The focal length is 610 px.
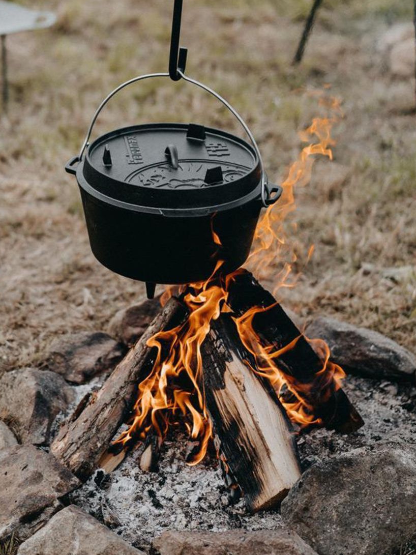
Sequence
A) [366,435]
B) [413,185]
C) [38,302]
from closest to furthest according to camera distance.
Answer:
[366,435] < [38,302] < [413,185]

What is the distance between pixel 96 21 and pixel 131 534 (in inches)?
249

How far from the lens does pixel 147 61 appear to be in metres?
6.22

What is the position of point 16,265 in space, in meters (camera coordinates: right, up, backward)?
(-1.15, 0.07, -3.62)

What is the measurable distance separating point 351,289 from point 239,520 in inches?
69.1

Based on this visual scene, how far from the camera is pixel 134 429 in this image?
2.34 m

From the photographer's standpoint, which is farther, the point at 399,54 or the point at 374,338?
the point at 399,54

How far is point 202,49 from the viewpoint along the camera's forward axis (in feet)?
21.4

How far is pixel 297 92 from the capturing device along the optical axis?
5723mm

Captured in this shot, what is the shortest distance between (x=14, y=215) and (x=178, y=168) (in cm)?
232

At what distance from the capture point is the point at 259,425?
2.15 m

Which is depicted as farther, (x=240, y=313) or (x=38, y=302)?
(x=38, y=302)

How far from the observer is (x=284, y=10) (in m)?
7.55

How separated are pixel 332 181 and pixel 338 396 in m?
2.41

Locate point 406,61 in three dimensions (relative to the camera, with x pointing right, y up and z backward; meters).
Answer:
(2.00, 2.17, -6.17)

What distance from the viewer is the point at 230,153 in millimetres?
2199

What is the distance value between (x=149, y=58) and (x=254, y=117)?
166 cm

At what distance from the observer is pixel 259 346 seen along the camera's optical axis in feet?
7.90

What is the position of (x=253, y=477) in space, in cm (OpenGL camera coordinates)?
(16, -69, -211)

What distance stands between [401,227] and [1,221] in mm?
2634

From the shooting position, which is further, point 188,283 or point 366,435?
point 366,435

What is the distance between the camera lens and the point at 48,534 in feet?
6.08

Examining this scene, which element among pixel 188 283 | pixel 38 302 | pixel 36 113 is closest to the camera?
pixel 188 283
